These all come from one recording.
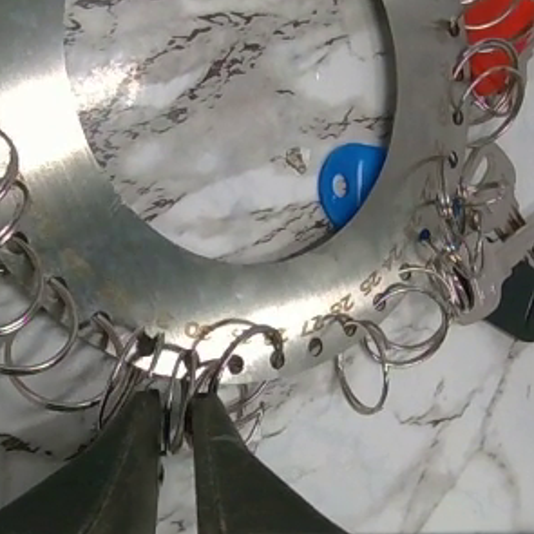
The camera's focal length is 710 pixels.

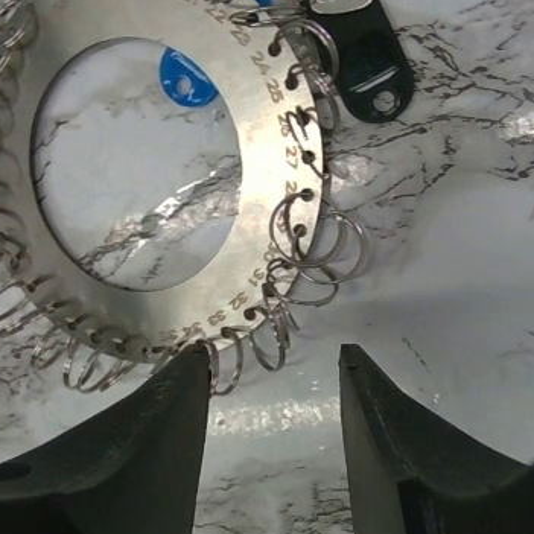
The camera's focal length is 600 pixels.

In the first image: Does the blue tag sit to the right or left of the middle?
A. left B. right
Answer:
B
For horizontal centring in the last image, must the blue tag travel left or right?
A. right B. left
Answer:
A
